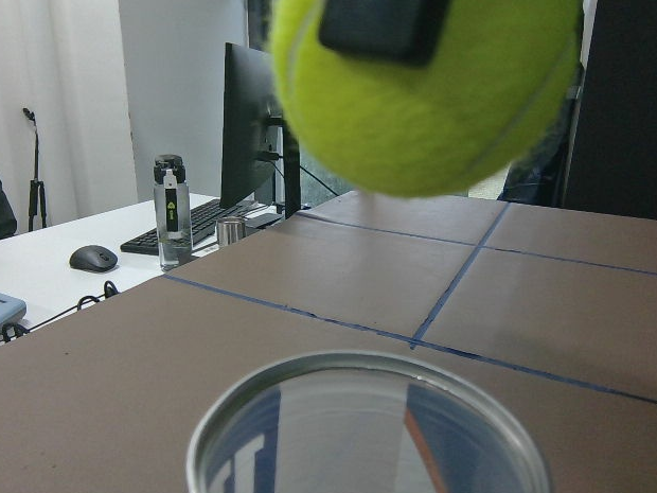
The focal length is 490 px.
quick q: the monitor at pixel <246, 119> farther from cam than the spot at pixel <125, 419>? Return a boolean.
True
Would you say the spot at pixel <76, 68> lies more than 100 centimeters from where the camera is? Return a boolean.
True
